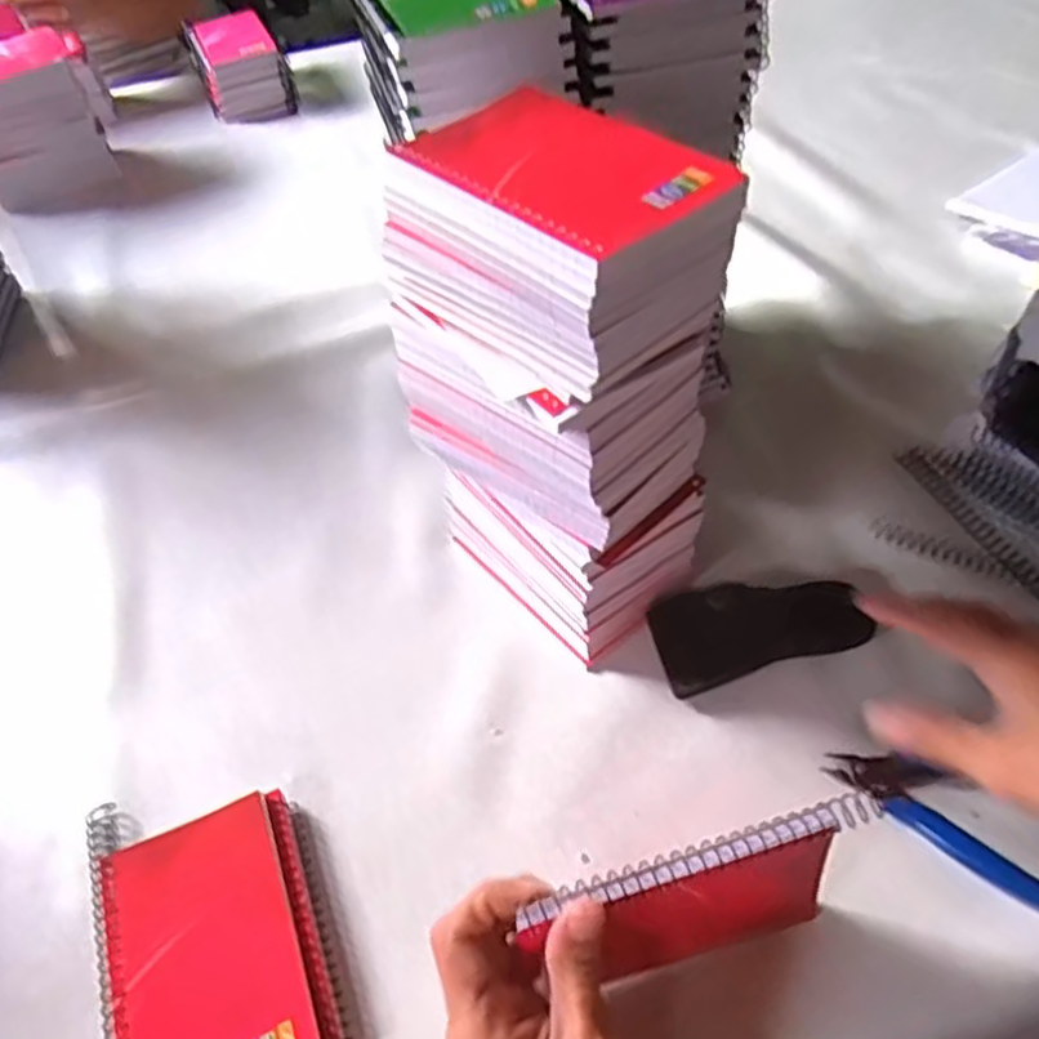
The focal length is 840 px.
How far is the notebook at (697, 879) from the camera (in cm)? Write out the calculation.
Opposite edges: (513, 935), (880, 811)
True size ≈ 15.7 cm
Size in the image = sqrt((880 - 513)^2 + (935 - 811)^2) = 387 px
Depth = focal length * true size / size in the image = 840 * 15.7 / 387 = 34.1 cm
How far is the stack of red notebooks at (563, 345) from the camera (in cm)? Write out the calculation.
Opposite edges: (655, 134), (585, 666)
True size ≈ 27.3 cm
Size in the image = sqrt((655 - 585)^2 + (666 - 134)^2) = 537 px
Depth = focal length * true size / size in the image = 840 * 27.3 / 537 = 42.7 cm
